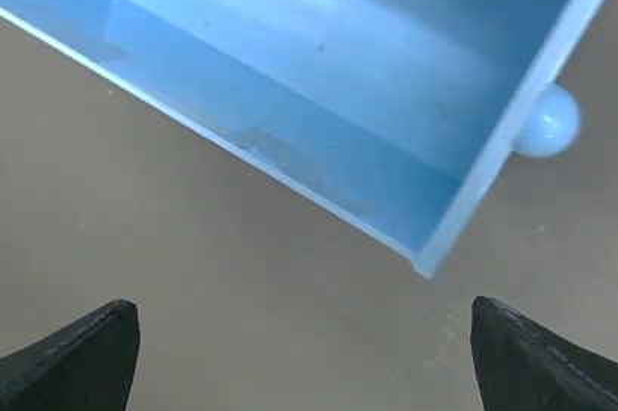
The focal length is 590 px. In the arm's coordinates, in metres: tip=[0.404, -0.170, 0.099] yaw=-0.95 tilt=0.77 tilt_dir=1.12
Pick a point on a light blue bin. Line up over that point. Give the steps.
Light blue bin: at (369, 32)
Going straight down, the gripper lands at: (393, 247)
Offset right in the picture ≈ -0.008 m
Offset up in the picture ≈ 0.075 m
Picture right, in the arm's axes = (cos(yaw), sin(yaw)) = (cos(-0.95), sin(-0.95)) = (0.582, -0.813)
Picture up, in the arm's axes = (-sin(yaw), cos(yaw)) = (0.813, 0.582)
Move = offset right × picture right + offset up × picture up = -0.008 × (0.582, -0.813) + 0.075 × (0.813, 0.582) = (0.056, 0.050) m
New position = tip + move = (0.404, -0.170) + (0.056, 0.050) = (0.460, -0.120) m
Distance to move = √(0.056² + 0.050²) = 0.075 m
Lined up before moving (within 0.02 m)? 0.075 ≥ 0.02, so no
